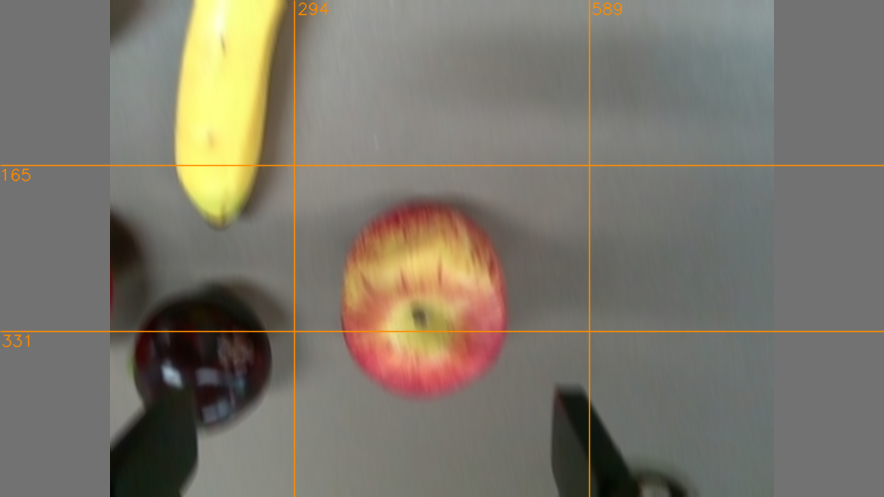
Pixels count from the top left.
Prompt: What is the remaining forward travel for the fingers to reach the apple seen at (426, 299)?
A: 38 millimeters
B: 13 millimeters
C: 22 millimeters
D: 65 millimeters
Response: D

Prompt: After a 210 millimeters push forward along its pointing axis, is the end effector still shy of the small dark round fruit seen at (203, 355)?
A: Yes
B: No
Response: B

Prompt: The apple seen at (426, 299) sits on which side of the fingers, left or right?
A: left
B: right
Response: B

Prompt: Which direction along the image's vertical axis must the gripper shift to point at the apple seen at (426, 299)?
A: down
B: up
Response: B

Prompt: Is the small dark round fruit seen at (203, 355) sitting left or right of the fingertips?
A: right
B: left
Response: B

